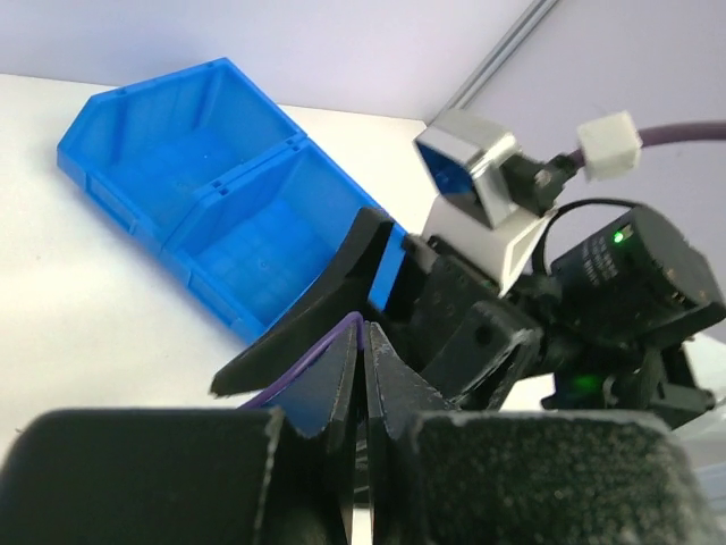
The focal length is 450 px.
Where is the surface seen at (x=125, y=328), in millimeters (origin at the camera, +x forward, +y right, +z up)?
(462, -251, -51)

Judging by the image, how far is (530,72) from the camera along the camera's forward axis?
0.861m

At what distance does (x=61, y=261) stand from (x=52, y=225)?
45 millimetres

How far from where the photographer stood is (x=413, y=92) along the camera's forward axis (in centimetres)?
90.5

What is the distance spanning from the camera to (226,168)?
0.635m

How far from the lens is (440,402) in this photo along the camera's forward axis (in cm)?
8.0

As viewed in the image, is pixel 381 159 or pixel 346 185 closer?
pixel 346 185

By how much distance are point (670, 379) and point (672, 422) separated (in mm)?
26

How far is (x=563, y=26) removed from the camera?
0.801 metres

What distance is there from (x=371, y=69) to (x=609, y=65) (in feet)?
1.349

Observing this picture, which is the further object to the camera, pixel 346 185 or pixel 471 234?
pixel 346 185

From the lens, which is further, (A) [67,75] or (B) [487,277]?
(A) [67,75]

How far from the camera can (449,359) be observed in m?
0.173

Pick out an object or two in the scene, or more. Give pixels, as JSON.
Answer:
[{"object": "dark wire", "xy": [323, 343]}]

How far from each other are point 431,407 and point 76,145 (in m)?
0.527

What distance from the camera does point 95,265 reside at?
1.562ft

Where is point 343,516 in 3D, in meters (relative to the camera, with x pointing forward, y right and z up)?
(0.068, -0.003, -0.036)

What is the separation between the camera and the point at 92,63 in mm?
563
